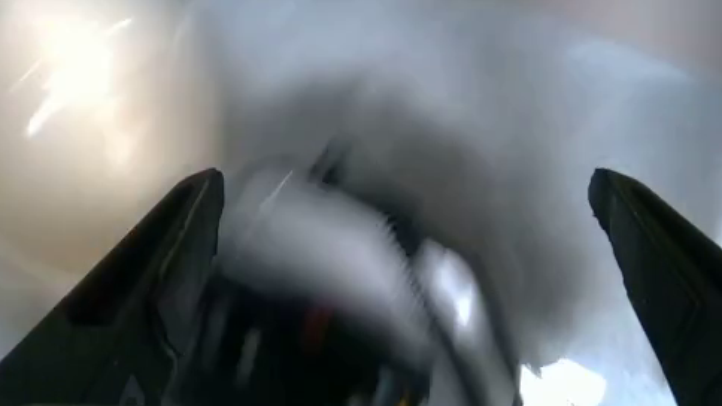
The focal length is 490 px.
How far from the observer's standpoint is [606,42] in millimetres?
627

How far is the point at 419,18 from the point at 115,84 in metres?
0.460

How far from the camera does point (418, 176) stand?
725mm

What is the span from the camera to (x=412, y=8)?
0.694 metres

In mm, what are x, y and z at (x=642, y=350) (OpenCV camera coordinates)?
(379, 198, 652)

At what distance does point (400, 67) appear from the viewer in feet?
2.334

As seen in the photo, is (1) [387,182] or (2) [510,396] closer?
(2) [510,396]

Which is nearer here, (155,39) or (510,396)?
(510,396)

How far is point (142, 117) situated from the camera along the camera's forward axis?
2.648ft

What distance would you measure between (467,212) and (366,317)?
27.1 cm

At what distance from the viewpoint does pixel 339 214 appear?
0.498m

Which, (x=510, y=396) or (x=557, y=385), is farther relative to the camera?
(x=557, y=385)

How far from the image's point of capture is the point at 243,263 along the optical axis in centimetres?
55.1

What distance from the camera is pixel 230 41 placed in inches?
31.41

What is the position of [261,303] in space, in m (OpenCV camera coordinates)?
(-0.111, 0.112, 0.553)

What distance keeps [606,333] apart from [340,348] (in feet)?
1.255

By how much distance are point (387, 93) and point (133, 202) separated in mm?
492

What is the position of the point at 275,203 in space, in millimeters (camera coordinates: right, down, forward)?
(-91, 1, 523)

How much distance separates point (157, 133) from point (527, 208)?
622 mm

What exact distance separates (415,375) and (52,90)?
1.923ft

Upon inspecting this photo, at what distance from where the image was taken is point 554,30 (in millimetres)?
642
